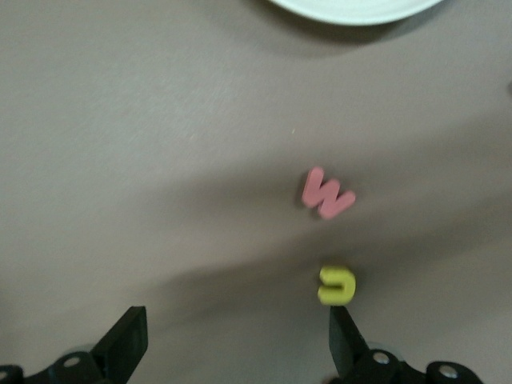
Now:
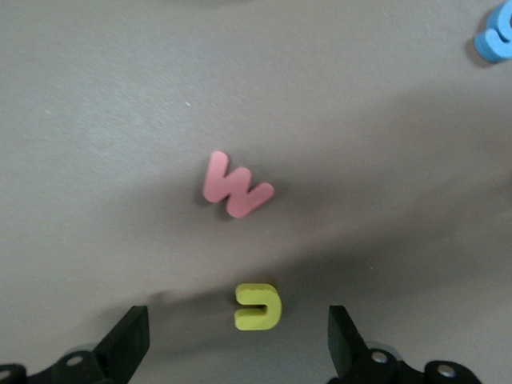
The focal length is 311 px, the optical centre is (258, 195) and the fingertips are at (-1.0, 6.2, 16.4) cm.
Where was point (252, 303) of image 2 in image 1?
[333, 284]
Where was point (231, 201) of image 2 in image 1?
[323, 205]
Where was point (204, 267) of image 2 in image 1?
[297, 254]
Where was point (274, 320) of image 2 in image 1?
[349, 296]
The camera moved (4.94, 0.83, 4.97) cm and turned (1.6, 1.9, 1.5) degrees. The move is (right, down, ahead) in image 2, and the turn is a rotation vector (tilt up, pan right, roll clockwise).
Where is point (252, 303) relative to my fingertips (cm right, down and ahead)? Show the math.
In image 1: (333, 284)
Lens distortion: small
Without the rotation = (333, 284) rotated by (-1.6, -1.9, -1.5) degrees = (325, 291)
Disparity in x = 325 - 252 = 73 px
Pixels from centre = 325 - 258 = 67 px
Depth = (focal length × move right - pixels from centre × move ahead) / disparity = (311 × 4.94 - 67 × 4.97) / 73 = (1536.34 - 332.99) / 73 = 1203.35 / 73 = 16.5 cm
Right of the camera = (x - centre x) × depth / focal length = (252 - 258) × 16.5 / 311 = -0.3 cm
Down from the camera = (y - centre y) × depth / focal length = (303 - 195) × 16.5 / 311 = 5.7 cm
Offset = (right, down, depth) - fingertips = (-0.3, 5.7, 16.5) - (-1.0, 6.2, 16.4) = (0.7, -0.5, 0.1) cm
Is that point where the fingertips would close? yes
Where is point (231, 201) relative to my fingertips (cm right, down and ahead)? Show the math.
In image 1: (323, 205)
Lens distortion: small
Without the rotation = (323, 205) rotated by (-1.6, -1.9, -1.5) degrees = (313, 212)
Disparity in x = 313 - 231 = 82 px
Pixels from centre = 313 - 258 = 55 px
Depth = (focal length × move right - pixels from centre × move ahead) / disparity = (311 × 4.94 - 55 × 4.97) / 82 = (1536.34 - 273.35) / 82 = 1262.99 / 82 = 15.4 cm
Right of the camera = (x - centre x) × depth / focal length = (231 - 258) × 15.4 / 311 = -1.3 cm
Down from the camera = (y - centre y) × depth / focal length = (201 - 195) × 15.4 / 311 = 0.3 cm
Offset = (right, down, depth) - fingertips = (-1.3, 0.3, 15.4) - (-1.0, 6.2, 16.4) = (-0.3, -5.9, -1.0) cm
Is that point where the fingertips would close? no
